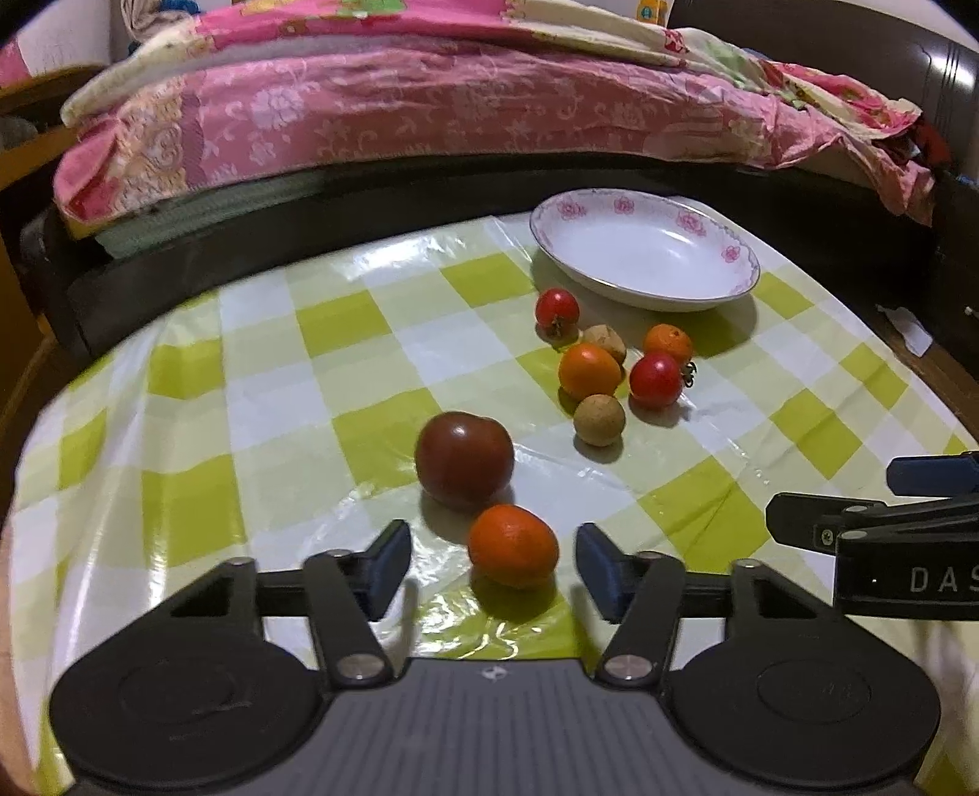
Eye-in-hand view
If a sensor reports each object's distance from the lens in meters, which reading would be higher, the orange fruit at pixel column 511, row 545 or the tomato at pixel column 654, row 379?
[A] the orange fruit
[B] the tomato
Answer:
B
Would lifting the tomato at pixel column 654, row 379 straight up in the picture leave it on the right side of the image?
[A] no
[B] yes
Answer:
B
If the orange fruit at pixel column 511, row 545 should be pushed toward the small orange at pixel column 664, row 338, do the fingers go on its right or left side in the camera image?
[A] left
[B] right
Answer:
A
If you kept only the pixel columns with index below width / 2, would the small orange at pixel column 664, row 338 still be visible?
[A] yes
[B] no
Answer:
B
